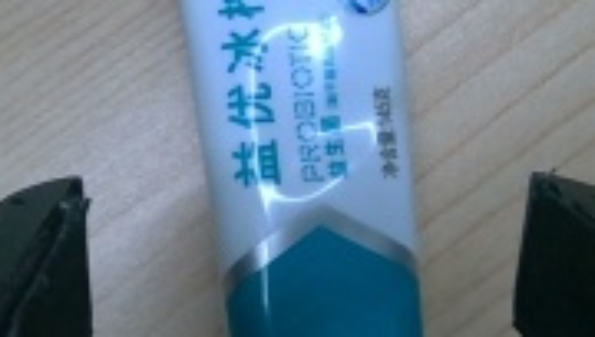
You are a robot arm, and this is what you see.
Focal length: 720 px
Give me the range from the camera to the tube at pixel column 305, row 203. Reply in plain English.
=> Seen from the camera, the tube at pixel column 305, row 203 lies at a depth of 124 mm.
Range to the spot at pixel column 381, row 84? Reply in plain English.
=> The distance between the lens and the spot at pixel column 381, row 84 is 131 mm.
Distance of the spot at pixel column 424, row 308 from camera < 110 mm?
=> No
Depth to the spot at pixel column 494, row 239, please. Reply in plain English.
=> Relative to the camera, the spot at pixel column 494, row 239 sits at a depth of 143 mm.
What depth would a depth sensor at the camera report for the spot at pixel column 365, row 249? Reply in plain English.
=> Seen from the camera, the spot at pixel column 365, row 249 lies at a depth of 125 mm.
